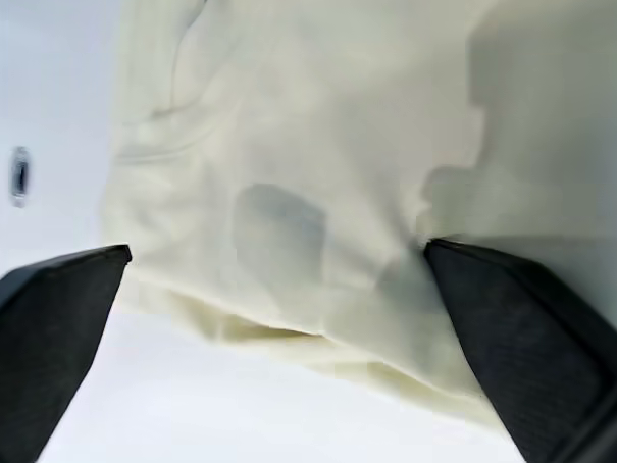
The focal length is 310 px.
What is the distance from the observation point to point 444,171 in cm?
8.6

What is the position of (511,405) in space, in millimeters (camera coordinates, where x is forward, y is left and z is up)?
(65, -43, -37)

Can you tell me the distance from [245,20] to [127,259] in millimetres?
111

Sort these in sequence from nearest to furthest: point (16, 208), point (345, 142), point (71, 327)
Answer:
point (71, 327), point (345, 142), point (16, 208)

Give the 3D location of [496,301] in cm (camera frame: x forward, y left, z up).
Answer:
(6.6, -4.0, -1.5)

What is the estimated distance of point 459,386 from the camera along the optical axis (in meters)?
0.082

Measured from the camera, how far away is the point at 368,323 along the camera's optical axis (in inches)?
3.68

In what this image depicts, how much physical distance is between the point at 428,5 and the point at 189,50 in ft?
0.341

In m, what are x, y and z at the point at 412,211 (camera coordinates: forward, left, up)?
(0.090, -0.030, 0.006)

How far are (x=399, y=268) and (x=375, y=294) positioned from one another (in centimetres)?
1.1

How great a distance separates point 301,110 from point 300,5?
4.5 centimetres

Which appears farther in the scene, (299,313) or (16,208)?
(16,208)

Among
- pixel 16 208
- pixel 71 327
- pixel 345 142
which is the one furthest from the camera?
pixel 16 208

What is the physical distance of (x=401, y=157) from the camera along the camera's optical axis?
0.091 metres

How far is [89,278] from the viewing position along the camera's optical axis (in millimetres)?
76

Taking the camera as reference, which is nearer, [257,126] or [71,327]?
[71,327]

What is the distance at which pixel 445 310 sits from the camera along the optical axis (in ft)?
0.284

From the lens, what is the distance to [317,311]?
101 millimetres

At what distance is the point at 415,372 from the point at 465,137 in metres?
0.066

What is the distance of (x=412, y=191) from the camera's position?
90 mm

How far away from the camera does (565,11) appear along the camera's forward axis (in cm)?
7.7

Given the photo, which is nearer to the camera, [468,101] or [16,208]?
[468,101]
